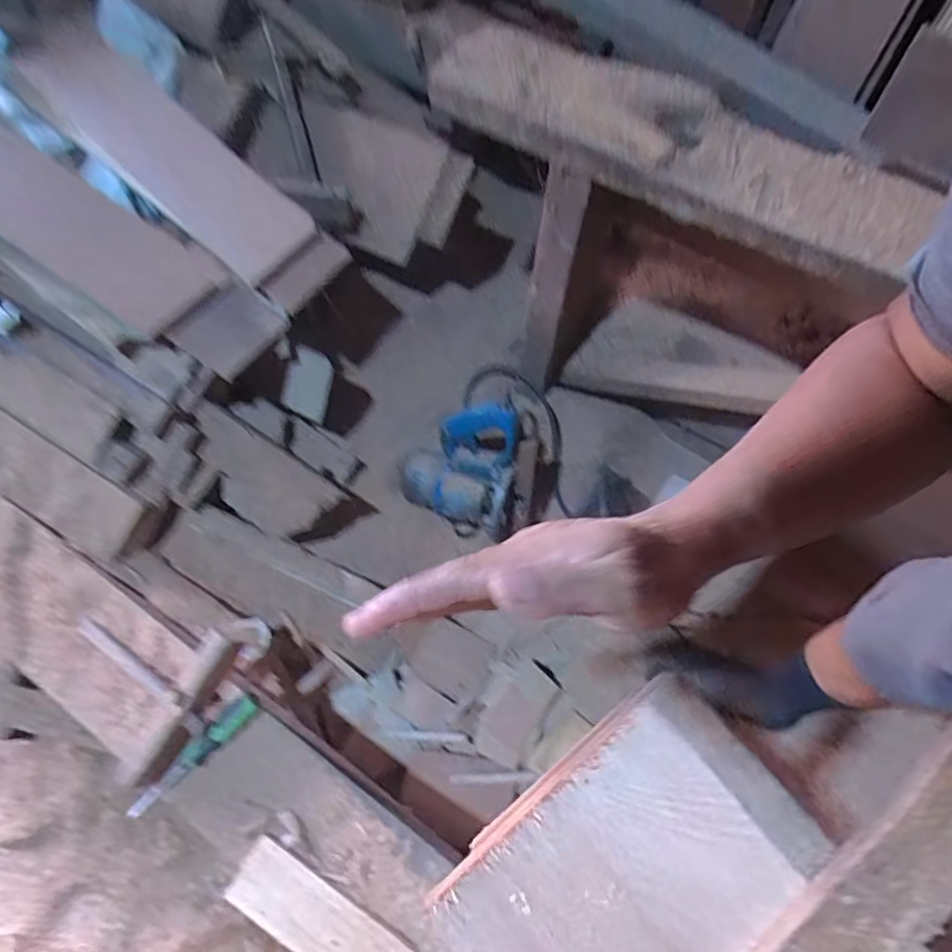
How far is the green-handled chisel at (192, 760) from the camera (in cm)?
74.5
